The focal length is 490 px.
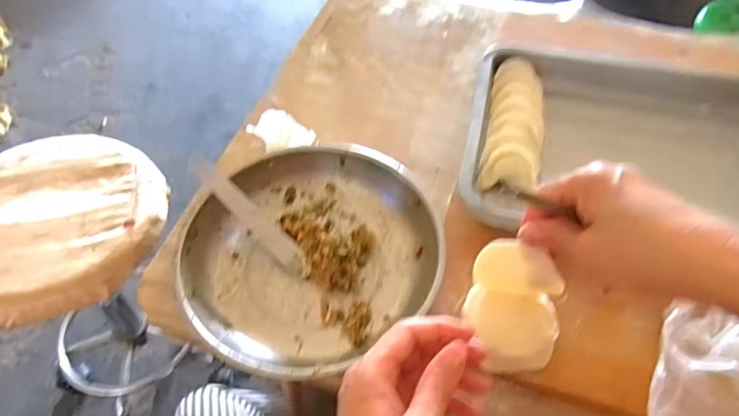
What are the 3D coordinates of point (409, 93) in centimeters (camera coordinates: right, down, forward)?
(4.9, -13.9, 60.4)

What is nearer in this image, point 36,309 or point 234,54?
point 36,309

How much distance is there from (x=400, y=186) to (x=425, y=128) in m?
0.131

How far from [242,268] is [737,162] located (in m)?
0.500

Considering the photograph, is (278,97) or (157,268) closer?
(157,268)

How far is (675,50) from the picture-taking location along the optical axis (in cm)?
63.2

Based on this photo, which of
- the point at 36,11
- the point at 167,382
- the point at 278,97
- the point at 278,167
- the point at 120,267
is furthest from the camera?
the point at 36,11

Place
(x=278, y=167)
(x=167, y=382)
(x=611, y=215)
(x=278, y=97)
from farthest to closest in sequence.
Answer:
(x=167, y=382) → (x=278, y=97) → (x=278, y=167) → (x=611, y=215)

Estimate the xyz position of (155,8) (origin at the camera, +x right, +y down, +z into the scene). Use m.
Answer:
(-0.781, -0.730, 1.807)

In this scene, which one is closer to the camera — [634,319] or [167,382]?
[634,319]

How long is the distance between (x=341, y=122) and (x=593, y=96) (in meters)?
0.287

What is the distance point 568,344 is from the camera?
0.388 meters

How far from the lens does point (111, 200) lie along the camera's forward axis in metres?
0.732

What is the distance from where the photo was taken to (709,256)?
253 mm

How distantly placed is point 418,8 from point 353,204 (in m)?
0.362

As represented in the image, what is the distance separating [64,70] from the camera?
5.206ft

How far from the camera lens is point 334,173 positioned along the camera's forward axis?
50.0 centimetres

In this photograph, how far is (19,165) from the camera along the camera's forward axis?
0.752 m

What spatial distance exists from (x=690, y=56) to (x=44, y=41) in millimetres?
1780

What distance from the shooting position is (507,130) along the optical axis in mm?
502

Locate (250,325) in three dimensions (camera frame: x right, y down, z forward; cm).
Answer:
(-10.0, 9.9, 41.7)

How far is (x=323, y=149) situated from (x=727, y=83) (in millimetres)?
450

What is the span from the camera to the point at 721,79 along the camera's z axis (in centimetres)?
54.9
